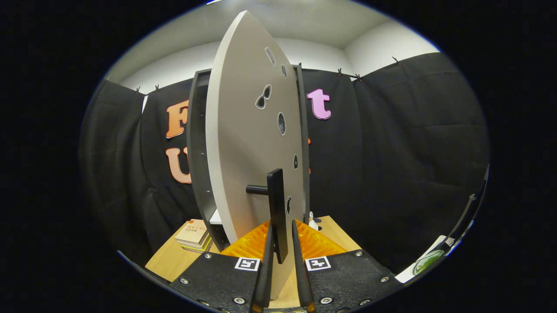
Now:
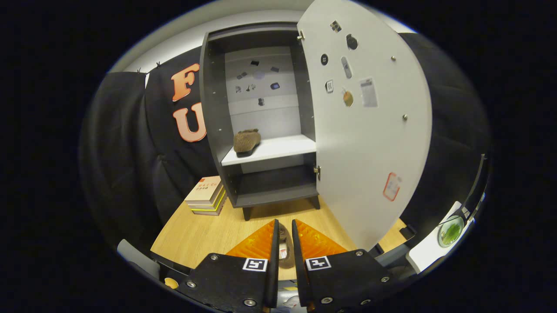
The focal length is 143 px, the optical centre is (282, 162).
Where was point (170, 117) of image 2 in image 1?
[163, 153]
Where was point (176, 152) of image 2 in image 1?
[167, 188]
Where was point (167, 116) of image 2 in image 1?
[160, 151]
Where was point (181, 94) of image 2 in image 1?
[175, 132]
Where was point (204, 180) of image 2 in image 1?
[193, 222]
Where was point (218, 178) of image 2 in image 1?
[204, 222]
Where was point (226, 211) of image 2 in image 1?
hidden
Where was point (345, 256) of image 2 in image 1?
on the gripper
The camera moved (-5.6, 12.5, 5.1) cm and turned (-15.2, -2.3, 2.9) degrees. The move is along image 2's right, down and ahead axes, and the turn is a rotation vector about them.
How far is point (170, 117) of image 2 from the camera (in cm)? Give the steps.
Match in image 1: (163, 153)
Lens distortion: too large to triangulate
Estimated depth ≈ 69.6 cm
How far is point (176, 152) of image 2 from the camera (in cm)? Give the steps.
Match in image 1: (167, 188)
Lens distortion: too large to triangulate
Estimated depth ≈ 79.2 cm
